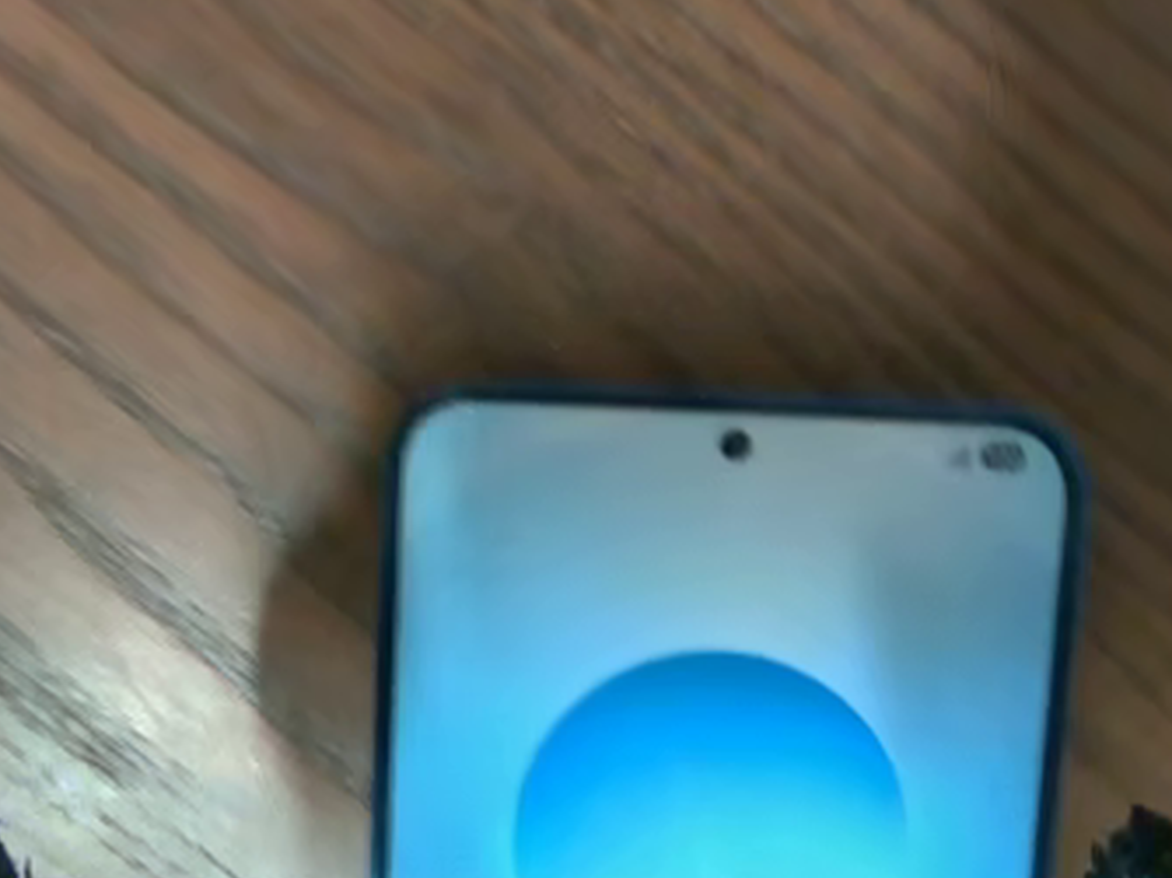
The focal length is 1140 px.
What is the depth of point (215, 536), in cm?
13.4
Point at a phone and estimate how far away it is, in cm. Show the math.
Position in the image: (729, 596)
Endpoints: (380, 754), (1051, 783)
Size in pixels = sqrt((1051 - 380)^2 + (783 - 754)^2) = 672 px
Actual size: about 7.6 cm
Depth = focal length * actual size / size in pixels = 1140 * 7.6 / 672 = 12.9 cm
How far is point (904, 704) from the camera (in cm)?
12.7
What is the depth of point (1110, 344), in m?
0.131
